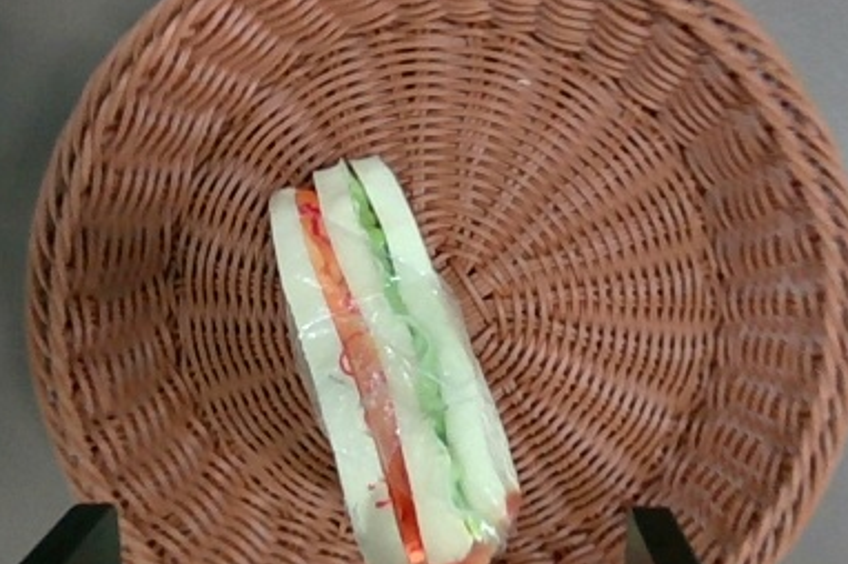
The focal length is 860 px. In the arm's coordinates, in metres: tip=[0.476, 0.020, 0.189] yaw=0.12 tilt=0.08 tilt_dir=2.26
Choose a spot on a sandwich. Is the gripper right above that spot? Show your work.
Sandwich: pixel (400, 389)
Spot straight below the gripper: (415, 383)
Error right in the image ~ -0.005 m
Error up in the image ~ -0.001 m
Image right, in the arm's axes = (cos(yaw), sin(yaw)) = (cos(0.12), sin(0.12)) = (0.993, 0.120)
Image up, in the arm's axes = (-sin(yaw), cos(yaw)) = (-0.120, 0.993)
Move = error right * image right + error up * image up = -0.005 * (0.993, 0.120) + (-0.001) * (-0.120, 0.993) = (-0.005, -0.002) m
New position = tip + move = (0.476, 0.020) + (-0.005, -0.002) = (0.471, 0.018) m
Length of the move = sqrt((-0.005)**2 + (-0.002)**2) = 0.005 m
Lined up (within 0.02 m)? 0.005 < 0.02, so yes
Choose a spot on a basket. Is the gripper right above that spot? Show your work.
Basket: pixel (618, 165)
Spot straight below the gripper: (415, 383)
Error right in the image ~ 0.072 m
Error up in the image ~ 0.065 m
Image right, in the arm's axes = (cos(yaw), sin(yaw)) = (cos(0.12), sin(0.12)) = (0.993, 0.120)
Image up, in the arm's axes = (-sin(yaw), cos(yaw)) = (-0.120, 0.993)
Move = error right * image right + error up * image up = 0.072 * (0.993, 0.120) + 0.065 * (-0.120, 0.993) = (0.064, 0.073) m
New position = tip + move = (0.476, 0.020) + (0.064, 0.073) = (0.540, 0.093) m
Length of the move = sqrt(0.064**2 + 0.073**2) = 0.097 m
Lined up (within 0.02 m)? 0.097 >= 0.02, so no
